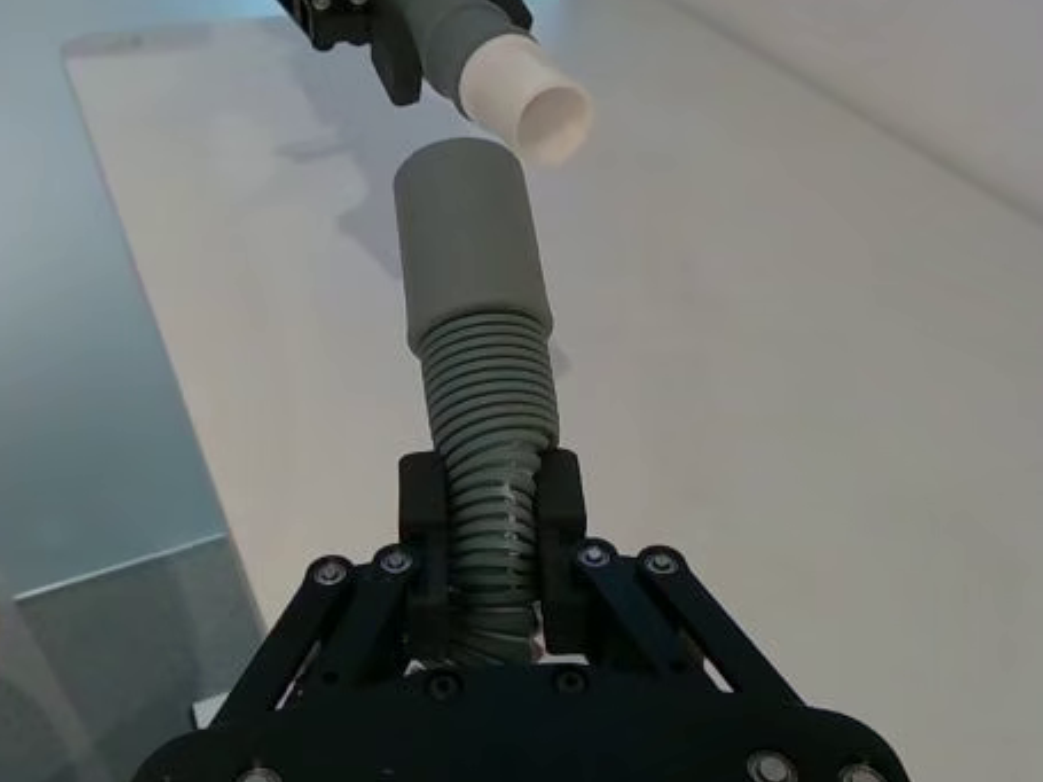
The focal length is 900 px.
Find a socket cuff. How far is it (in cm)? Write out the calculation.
Location: (468, 235)
Opposite edges: (402, 252), (533, 229)
Size in the image = √((533 − 402)² + (252 − 229)²) = 133 px
True size ≈ 2.8 cm
Distance from the camera = focal length × true size ÷ size in the image = 900 × 2.8 ÷ 133 = 18.9 cm
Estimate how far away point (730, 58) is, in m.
0.751
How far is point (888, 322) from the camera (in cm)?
46.6
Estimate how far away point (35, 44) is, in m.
0.774
